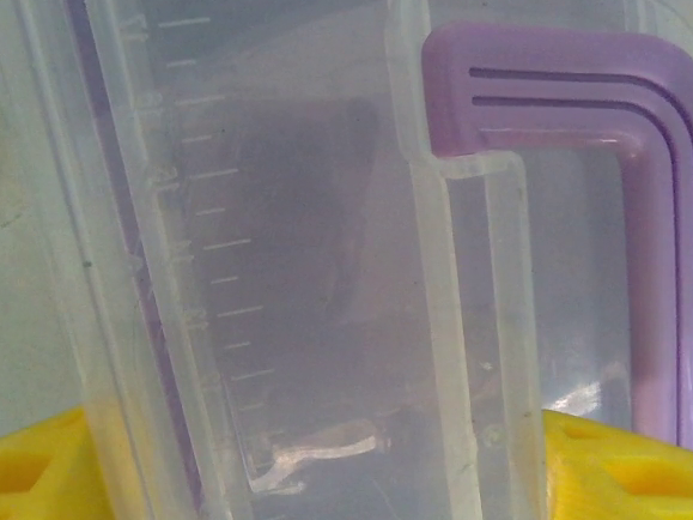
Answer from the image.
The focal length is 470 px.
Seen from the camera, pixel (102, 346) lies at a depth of 0.18 m.
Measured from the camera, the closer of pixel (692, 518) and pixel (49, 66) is pixel (692, 518).
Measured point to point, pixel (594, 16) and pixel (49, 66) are 0.22 m apart.
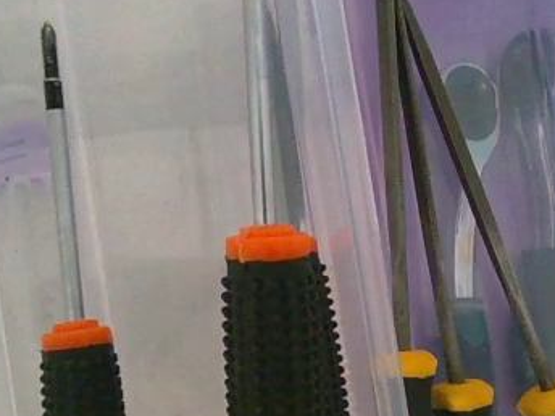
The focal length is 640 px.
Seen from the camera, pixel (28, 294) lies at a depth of 0.21 m.
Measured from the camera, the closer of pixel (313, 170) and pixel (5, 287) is pixel (313, 170).
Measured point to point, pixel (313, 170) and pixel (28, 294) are 0.11 m apart.
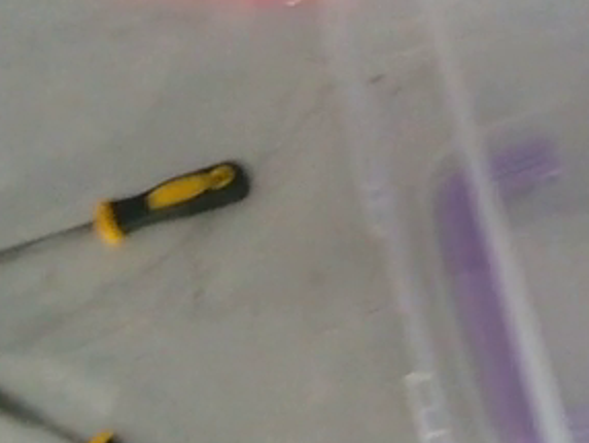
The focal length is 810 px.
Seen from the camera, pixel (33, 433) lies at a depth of 0.31 m.
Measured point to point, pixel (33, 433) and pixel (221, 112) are 0.15 m apart.
